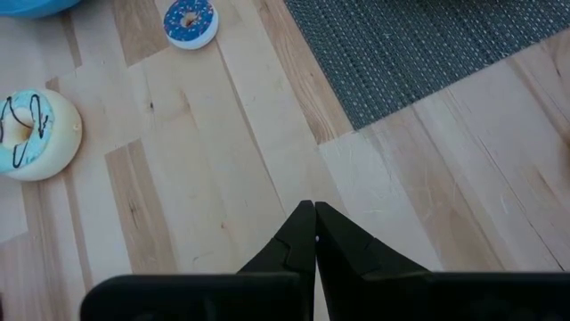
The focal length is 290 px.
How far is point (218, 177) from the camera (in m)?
0.236
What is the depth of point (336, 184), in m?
0.219
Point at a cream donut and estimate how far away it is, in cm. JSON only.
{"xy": [40, 119], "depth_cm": 24.2}
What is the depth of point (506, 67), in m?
0.216
